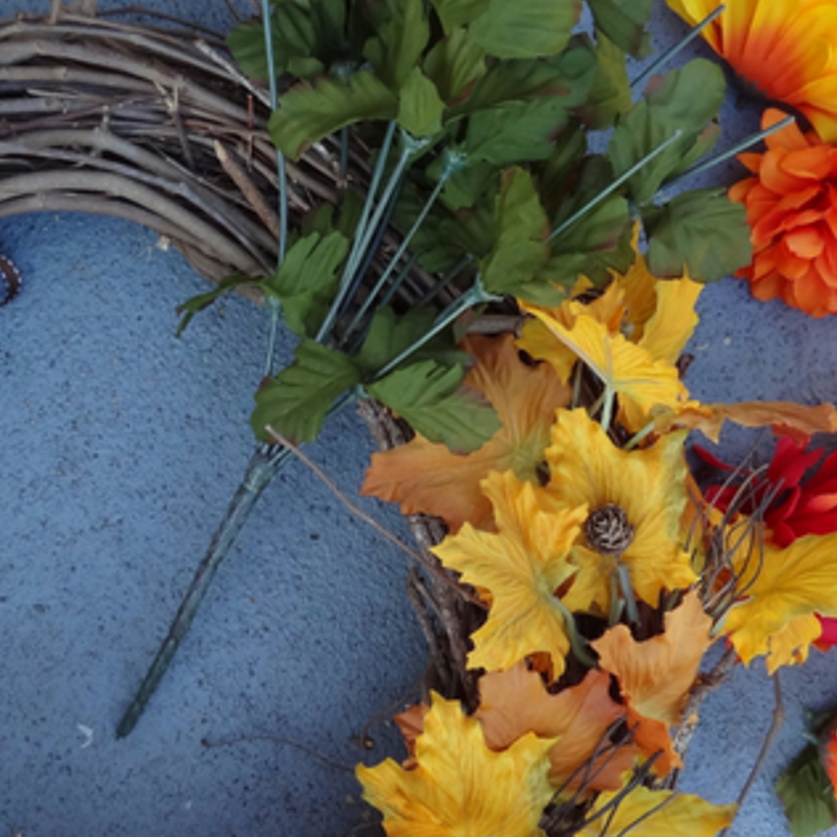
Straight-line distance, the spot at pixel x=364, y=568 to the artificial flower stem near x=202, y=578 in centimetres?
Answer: The distance of the spot at pixel x=364, y=568 from the artificial flower stem near x=202, y=578 is about 7.1 cm.
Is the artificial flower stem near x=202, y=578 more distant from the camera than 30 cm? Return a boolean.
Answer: true
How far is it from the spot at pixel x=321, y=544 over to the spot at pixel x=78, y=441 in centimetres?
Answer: The straight-line distance between the spot at pixel x=321, y=544 and the spot at pixel x=78, y=441 is 10.4 cm.
